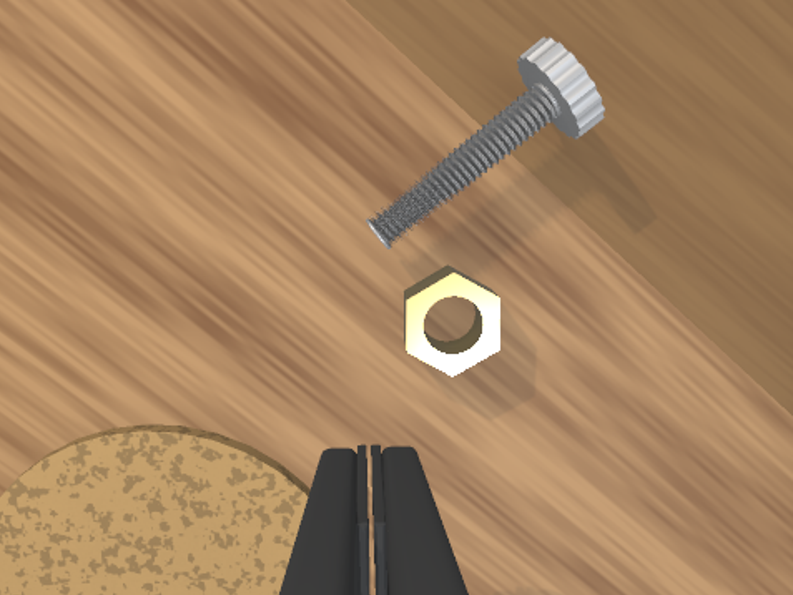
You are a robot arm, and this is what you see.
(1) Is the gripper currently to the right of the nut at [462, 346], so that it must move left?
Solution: No.
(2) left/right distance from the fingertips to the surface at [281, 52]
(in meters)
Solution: Should be 0.017 meters left.
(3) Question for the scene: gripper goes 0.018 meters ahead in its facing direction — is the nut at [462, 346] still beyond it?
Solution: Yes.
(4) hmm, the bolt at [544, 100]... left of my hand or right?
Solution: Going by the photo, right.
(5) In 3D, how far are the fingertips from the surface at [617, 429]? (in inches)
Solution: I estimate 2.7 inches.
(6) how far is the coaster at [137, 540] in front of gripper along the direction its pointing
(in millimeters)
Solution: About 33 millimeters, forward only.
